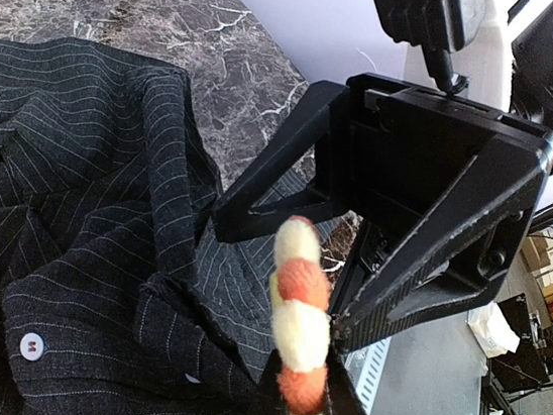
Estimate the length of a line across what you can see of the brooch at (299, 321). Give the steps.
Physical size ≈ 1.3 cm
Endpoints: (271, 321), (329, 321)
Size in the image = 329 - 271 = 58 px
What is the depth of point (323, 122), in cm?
14.0
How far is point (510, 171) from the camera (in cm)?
8.9
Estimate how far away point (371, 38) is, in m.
0.598
